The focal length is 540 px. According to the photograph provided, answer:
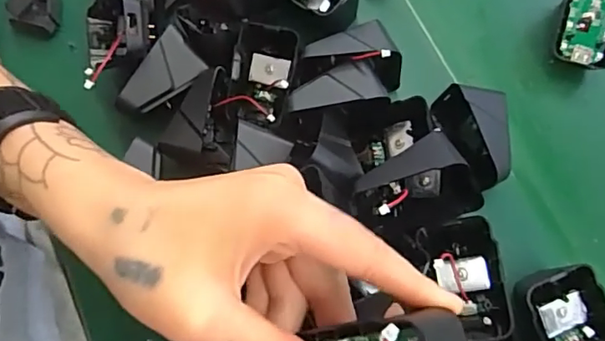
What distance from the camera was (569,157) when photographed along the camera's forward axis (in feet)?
1.259

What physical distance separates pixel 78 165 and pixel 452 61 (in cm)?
28.1

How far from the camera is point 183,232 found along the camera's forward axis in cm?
20.4

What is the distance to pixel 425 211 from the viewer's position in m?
0.320

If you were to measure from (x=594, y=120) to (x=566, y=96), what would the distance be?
2.6 centimetres

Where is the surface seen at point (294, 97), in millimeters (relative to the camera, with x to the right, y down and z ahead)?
(-5, -47, 345)

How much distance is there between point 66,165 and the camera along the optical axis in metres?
0.238

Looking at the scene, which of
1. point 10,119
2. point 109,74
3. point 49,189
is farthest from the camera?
point 109,74

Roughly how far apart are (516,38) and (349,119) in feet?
0.504

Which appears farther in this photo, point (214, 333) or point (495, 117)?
point (495, 117)

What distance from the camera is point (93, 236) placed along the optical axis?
213 millimetres

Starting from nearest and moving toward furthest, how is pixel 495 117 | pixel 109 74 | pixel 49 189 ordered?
pixel 49 189 < pixel 495 117 < pixel 109 74

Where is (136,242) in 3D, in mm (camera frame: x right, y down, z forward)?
(-63, 27, 206)

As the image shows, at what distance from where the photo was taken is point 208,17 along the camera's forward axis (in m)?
0.378

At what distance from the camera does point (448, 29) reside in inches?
16.04

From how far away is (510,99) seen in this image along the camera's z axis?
391 mm

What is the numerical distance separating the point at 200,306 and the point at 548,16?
34.1 centimetres

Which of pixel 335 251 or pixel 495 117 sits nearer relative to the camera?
pixel 335 251

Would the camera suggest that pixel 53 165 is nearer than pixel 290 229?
No

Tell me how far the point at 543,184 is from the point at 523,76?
0.081 m

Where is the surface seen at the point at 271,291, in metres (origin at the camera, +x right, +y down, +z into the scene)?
(-0.014, 0.052, 0.236)

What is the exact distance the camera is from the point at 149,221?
20.9 cm

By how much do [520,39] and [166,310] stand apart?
0.329m
